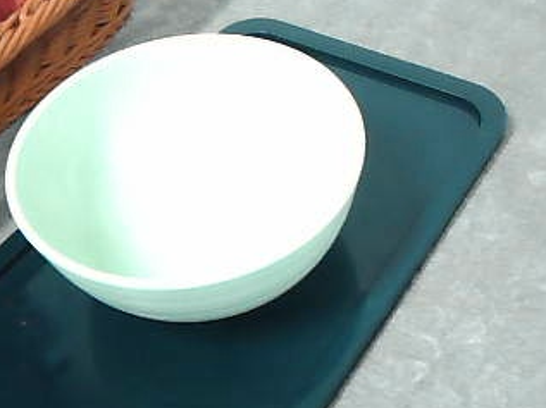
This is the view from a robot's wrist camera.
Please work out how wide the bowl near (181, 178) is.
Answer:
126 millimetres
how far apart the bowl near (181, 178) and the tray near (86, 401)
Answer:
106 millimetres
